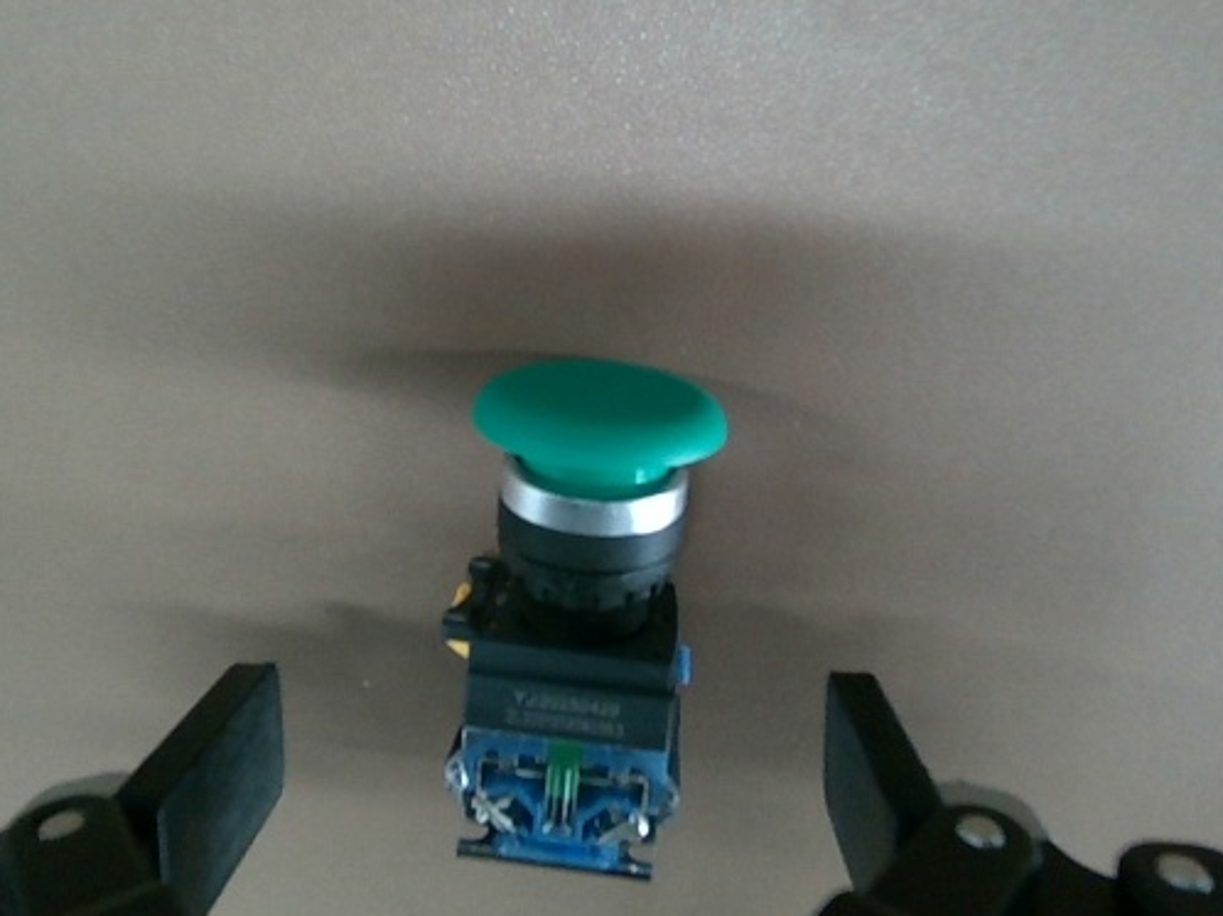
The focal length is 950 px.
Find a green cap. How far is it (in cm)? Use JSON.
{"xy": [600, 430], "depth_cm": 14.2}
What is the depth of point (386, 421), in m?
0.169
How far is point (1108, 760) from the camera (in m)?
0.174
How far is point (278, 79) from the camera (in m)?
0.158
